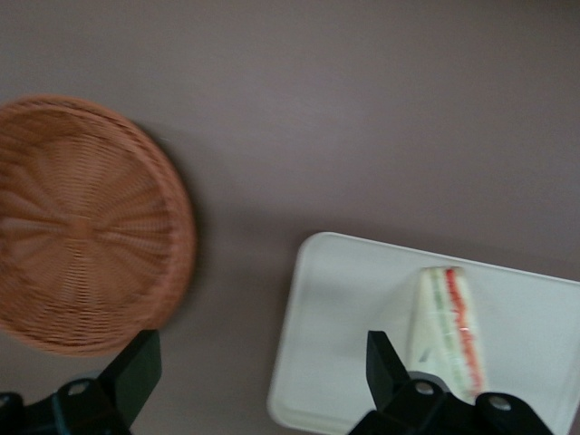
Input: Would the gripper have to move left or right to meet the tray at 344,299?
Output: Horizontally, the tray at 344,299 is offset from the gripper to the right.
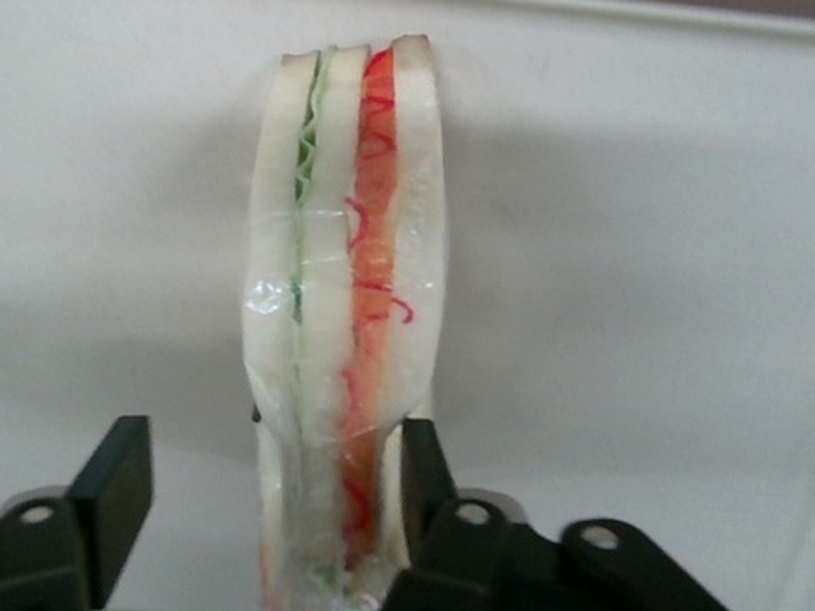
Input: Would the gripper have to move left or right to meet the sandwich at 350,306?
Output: Horizontally, the sandwich at 350,306 is offset from the gripper to the right.
